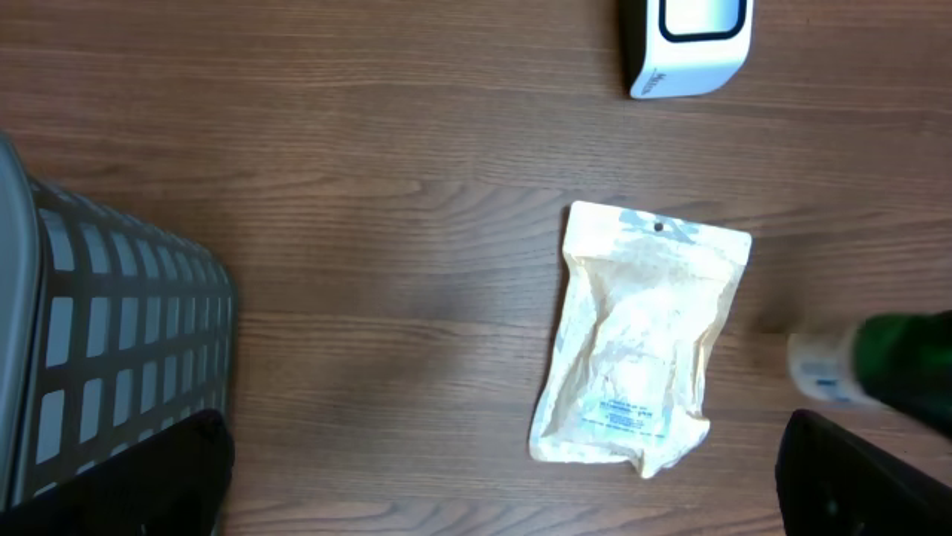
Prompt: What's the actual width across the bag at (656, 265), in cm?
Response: 13.2cm.

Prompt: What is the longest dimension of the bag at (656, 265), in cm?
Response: 21.6cm.

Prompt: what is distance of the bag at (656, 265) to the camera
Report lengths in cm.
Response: 42.2cm.

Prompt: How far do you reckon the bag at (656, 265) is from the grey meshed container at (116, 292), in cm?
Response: 38.0cm.

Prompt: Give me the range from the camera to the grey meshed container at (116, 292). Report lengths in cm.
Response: 22.1cm.

